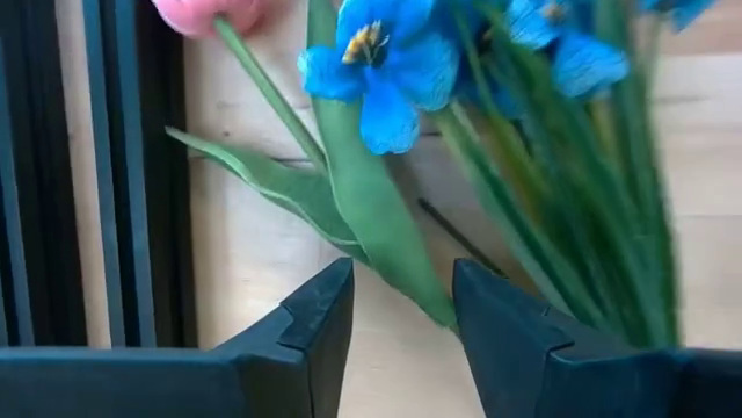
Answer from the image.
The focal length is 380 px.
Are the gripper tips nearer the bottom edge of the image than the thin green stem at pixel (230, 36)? Yes.
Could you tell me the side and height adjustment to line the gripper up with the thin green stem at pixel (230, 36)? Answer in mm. 51 millimeters left; 66 millimeters up.
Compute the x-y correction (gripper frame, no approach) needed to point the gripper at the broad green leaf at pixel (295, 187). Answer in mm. 34 millimeters left; 23 millimeters up.
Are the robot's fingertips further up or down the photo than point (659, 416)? Up.
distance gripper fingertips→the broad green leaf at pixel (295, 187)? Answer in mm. 44 millimeters.
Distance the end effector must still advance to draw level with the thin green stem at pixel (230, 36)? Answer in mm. 21 millimeters.
